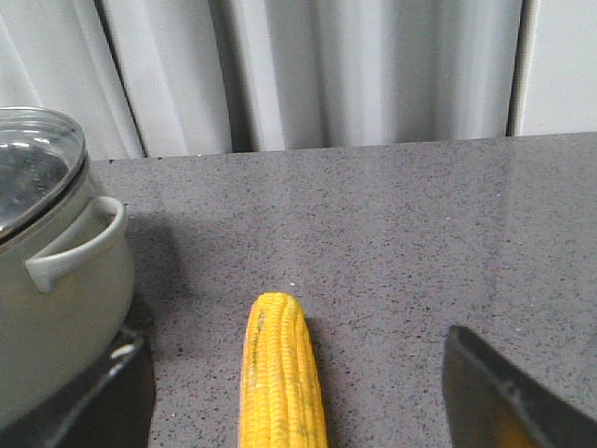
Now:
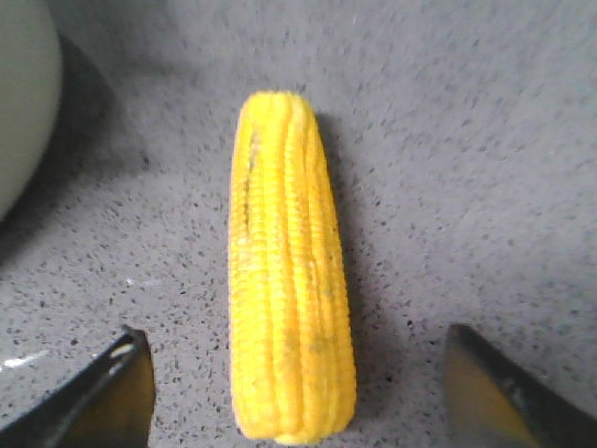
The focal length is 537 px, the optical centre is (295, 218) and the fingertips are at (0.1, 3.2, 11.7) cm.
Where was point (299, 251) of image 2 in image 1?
[290, 375]
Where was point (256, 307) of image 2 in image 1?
[259, 409]
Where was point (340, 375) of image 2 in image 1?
out of view
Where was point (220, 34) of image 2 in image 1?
[239, 274]
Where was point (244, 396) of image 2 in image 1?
out of view
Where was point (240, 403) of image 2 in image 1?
out of view
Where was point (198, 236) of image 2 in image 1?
[215, 397]
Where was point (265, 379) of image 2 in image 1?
out of view
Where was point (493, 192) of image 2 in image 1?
[428, 363]
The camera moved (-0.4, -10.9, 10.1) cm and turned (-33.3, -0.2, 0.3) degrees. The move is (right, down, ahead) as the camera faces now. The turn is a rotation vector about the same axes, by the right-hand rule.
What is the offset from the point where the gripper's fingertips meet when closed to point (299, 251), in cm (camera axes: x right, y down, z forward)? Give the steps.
Match in image 1: (290, 375)
Lens distortion: small
With the camera's turn undone = (290, 375) rotated by (33.3, 0.2, -0.3) degrees = (292, 54)
Shift in y = 54 − 251 = -197 px
Pixels from centre = 54 − 218 = -164 px
Depth = (focal length × move down − pixels from centre × move ahead) ÷ shift = (537 × (-10.9) − (-164) × 10.1) ÷ (-197) = (-5853.3 − (-1656.4)) ÷ (-197) = -4196.9 ÷ (-197) = 21.3 cm
Right of the camera = (x − centre x) × depth ÷ focal length = (299 − 295) × 21.3 ÷ 537 = 0.2 cm
Down from the camera = (y − centre y) × depth ÷ focal length = (251 − 218) × 21.3 ÷ 537 = 1.3 cm
Offset = (right, down, depth) − fingertips = (0.2, 1.3, 21.3) − (0.1, 3.2, 11.7) = (0.1, -1.9, 9.6) cm
Between the fingers? no
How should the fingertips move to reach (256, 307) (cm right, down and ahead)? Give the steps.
Match in image 1: (259, 409)
Lens distortion: small
With the camera's turn undone = (259, 409) rotated by (33.3, 0.2, -0.3) degrees = (262, 87)
Shift in y = 87 − 307 = -220 px
Pixels from centre = 87 − 218 = -131 px
Depth = (focal length × move down − pixels from centre × move ahead) ÷ shift = (537 × (-10.9) − (-131) × 10.1) ÷ (-220) = (-5853.3 − (-1323.1)) ÷ (-220) = -4530.2 ÷ (-220) = 20.6 cm
Right of the camera = (x − centre x) × depth ÷ focal length = (256 − 295) × 20.6 ÷ 537 = -1.5 cm
Down from the camera = (y − centre y) × depth ÷ focal length = (307 − 218) × 20.6 ÷ 537 = 3.4 cm
Offset = (right, down, depth) − fingertips = (-1.5, 3.4, 20.6) − (0.1, 3.2, 11.7) = (-1.6, 0.2, 8.9) cm
Between the fingers? no
